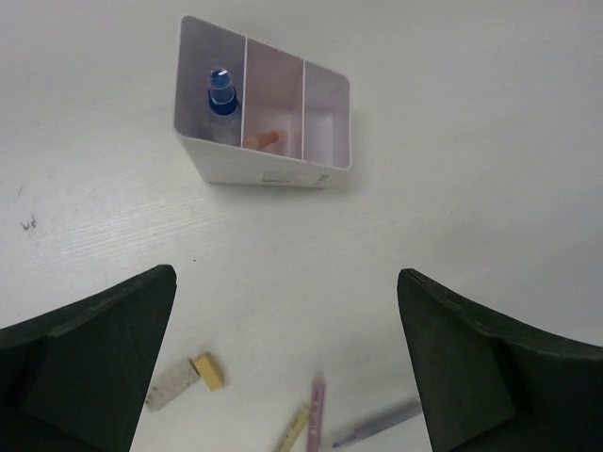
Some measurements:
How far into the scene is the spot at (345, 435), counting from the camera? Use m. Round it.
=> Somewhere near 0.37 m.
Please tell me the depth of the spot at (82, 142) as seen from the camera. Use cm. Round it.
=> It's about 37 cm away.
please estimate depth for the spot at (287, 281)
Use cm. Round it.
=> Somewhere near 38 cm.
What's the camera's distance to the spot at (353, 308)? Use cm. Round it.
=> 38 cm or so.
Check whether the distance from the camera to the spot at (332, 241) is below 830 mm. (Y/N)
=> Y.
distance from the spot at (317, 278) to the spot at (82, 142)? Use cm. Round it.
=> About 28 cm apart.
